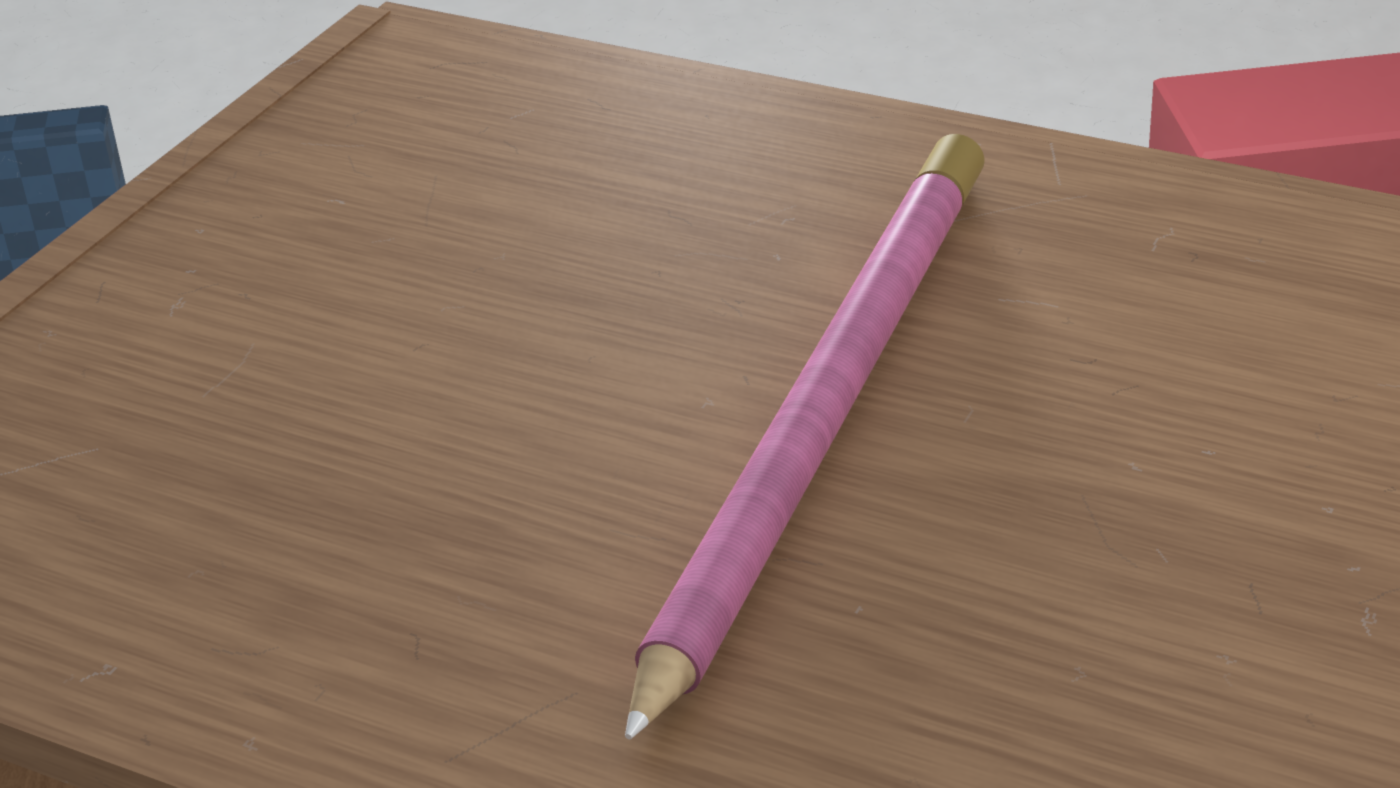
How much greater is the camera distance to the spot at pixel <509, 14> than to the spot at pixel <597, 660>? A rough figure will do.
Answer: 325 centimetres.
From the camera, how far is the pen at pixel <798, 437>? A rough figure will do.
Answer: 29 centimetres.
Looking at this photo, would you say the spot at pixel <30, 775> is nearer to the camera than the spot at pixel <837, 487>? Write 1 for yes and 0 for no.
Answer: 0
